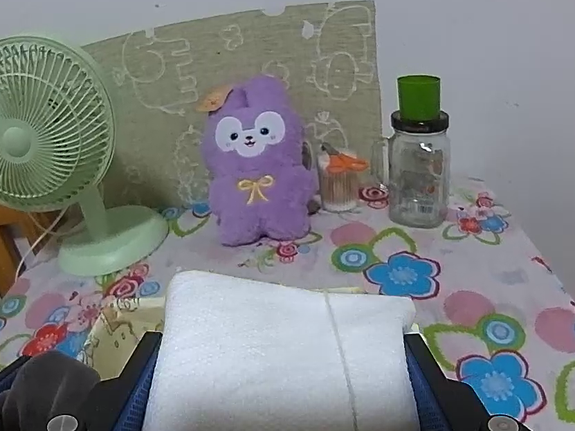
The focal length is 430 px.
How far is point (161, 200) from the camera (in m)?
0.681
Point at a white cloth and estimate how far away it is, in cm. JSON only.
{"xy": [257, 403], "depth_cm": 9.0}
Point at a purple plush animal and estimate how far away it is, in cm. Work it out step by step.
Pixel: (260, 191)
Edges: (206, 167), (301, 154)
Span in pixels = sqrt((301 - 206)**2 + (167 - 154)**2) = 96 px
True span ~ 12.4 cm
Distance from the camera = focal length * true span / span in pixels = 430 * 12.4 / 96 = 55.5 cm
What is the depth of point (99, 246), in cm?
55.0
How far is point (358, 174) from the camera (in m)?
0.579
